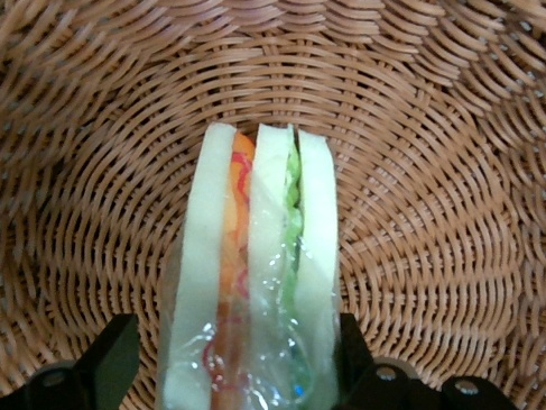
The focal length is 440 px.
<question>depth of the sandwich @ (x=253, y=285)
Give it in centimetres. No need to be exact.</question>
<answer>About 13 centimetres</answer>
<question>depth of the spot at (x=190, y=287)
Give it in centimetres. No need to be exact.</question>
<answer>About 13 centimetres</answer>
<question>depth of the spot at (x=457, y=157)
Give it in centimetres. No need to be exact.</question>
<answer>About 18 centimetres</answer>
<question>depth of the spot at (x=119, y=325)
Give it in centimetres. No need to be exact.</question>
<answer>About 14 centimetres</answer>
